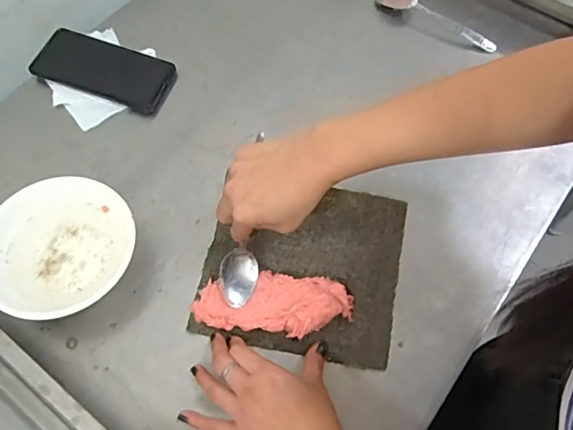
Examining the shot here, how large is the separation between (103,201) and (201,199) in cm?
10.2

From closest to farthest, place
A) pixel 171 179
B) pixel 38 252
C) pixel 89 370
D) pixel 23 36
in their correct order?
pixel 89 370 → pixel 38 252 → pixel 171 179 → pixel 23 36

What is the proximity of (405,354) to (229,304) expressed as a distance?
7.09 inches

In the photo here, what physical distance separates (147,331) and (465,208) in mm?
362

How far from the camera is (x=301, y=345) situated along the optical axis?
1.528ft

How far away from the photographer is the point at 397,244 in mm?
511

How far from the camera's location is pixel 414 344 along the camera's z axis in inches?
18.36

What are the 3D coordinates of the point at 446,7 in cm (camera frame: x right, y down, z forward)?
(21.6, -27.8, 65.2)

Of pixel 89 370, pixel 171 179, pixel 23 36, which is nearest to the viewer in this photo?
pixel 89 370

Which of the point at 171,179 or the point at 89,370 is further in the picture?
the point at 171,179

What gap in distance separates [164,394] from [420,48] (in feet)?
1.714

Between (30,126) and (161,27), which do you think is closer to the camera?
(30,126)

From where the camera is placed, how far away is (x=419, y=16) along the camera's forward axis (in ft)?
2.125

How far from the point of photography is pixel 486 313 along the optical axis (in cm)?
48.0

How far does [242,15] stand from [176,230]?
0.324 meters

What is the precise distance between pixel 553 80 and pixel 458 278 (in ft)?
0.800

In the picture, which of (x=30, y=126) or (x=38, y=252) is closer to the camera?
(x=38, y=252)

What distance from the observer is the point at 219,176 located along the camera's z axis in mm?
554

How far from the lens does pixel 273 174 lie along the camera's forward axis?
386mm

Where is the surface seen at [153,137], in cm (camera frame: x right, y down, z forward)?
(-15.6, -9.0, 57.3)

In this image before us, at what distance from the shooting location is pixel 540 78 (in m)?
0.315

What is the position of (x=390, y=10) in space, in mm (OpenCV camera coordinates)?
(141, -275, 655)

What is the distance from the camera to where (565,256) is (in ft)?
4.349
